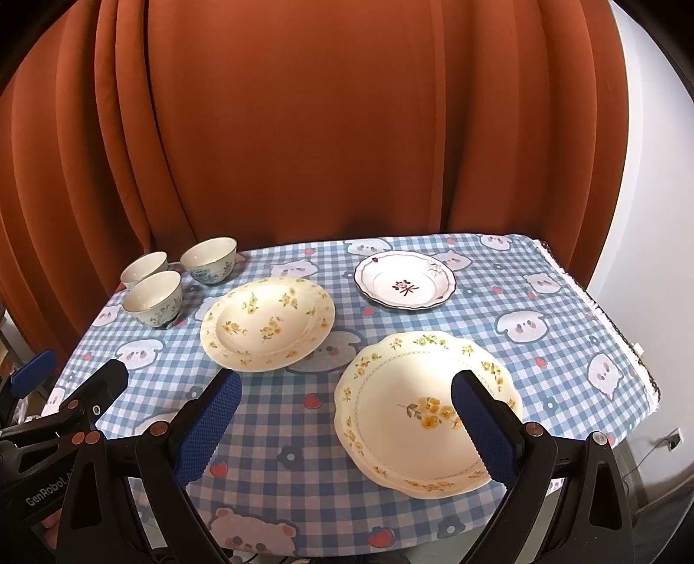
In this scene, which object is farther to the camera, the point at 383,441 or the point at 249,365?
the point at 249,365

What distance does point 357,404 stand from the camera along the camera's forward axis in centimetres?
27.9

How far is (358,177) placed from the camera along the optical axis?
1.735 feet

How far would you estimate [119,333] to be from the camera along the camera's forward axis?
0.394 m

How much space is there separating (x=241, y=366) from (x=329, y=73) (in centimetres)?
52.3

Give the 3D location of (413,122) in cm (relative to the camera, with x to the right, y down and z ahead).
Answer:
(13.8, -35.5, 44.3)

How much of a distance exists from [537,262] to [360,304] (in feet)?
1.573

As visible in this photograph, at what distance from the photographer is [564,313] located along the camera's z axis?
1.293 feet

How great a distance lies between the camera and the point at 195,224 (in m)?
0.553

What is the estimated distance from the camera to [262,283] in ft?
1.467

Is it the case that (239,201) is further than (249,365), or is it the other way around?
(239,201)

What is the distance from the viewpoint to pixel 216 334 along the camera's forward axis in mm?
351

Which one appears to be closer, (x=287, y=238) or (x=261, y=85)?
(x=261, y=85)

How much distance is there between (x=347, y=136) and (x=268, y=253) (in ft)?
1.039

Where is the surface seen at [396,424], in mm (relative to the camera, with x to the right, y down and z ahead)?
(56, 139, 267)

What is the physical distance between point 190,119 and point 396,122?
0.425m

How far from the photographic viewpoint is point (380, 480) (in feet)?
0.635

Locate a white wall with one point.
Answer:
[651,217]
